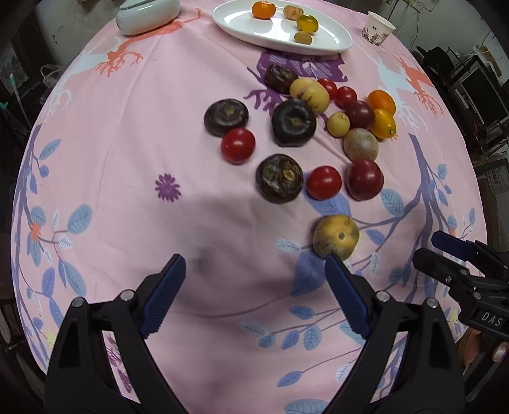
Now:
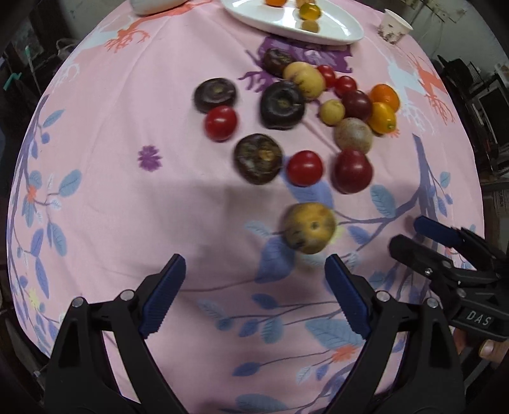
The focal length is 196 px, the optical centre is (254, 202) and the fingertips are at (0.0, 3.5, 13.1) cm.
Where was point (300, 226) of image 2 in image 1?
[329, 239]
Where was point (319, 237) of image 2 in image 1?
[346, 246]
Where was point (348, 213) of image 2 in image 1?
[364, 218]
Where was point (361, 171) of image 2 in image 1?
[374, 179]
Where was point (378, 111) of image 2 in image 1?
[378, 118]
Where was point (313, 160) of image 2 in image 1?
[331, 175]
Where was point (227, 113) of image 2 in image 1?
[243, 135]
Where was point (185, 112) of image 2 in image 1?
[198, 136]
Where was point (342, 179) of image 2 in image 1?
[356, 188]
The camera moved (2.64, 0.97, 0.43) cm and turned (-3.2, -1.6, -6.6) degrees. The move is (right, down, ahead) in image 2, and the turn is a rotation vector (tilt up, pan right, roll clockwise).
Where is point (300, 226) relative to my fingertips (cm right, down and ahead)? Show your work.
Same point in image 1: (329, 239)
Lens distortion: too large to triangulate
Estimated depth ≈ 14.0 cm
Right of the camera = (x − centre x) × depth / focal length = (300 − 254) × 14.0 / 196 = 3.3 cm
Down from the camera = (y − centre y) × depth / focal length = (226 − 202) × 14.0 / 196 = 1.7 cm
From the fingertips = (right, down, depth) − fingertips = (3.3, 1.7, 14.0) − (0.0, 3.5, 13.1) = (3.3, -1.8, 0.9) cm
Between the fingers? maybe
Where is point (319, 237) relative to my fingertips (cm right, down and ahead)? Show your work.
Same point in image 1: (346, 246)
Lens distortion: too large to triangulate
Estimated depth ≈ 14.0 cm
Right of the camera ≈ 4.9 cm
Down from the camera ≈ 2.6 cm
From the fingertips = (right, down, depth) − fingertips = (4.9, 2.6, 14.0) − (0.0, 3.5, 13.1) = (4.9, -0.9, 0.9) cm
Between the fingers? maybe
